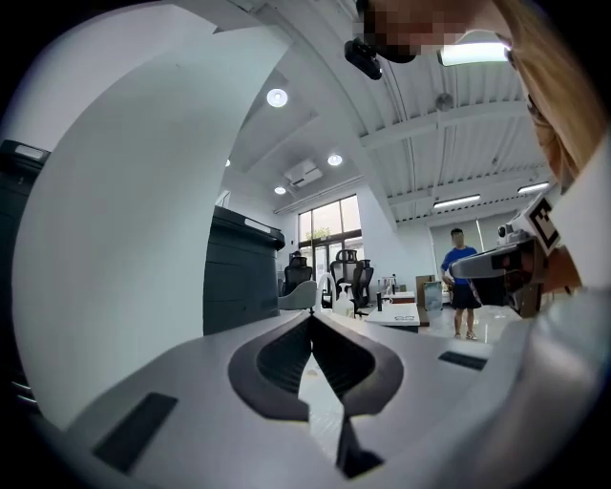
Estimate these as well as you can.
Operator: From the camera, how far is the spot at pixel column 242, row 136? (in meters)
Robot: 3.86m
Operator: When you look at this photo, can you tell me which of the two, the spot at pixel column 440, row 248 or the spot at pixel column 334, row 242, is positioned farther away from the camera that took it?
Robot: The spot at pixel column 334, row 242
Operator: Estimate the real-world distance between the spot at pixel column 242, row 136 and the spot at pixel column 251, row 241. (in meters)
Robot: 5.17m
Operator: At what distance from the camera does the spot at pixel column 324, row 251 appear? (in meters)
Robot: 5.90m
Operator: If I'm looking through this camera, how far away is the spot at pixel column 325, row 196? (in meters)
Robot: 5.92m
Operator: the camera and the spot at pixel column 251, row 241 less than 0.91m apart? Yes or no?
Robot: Yes
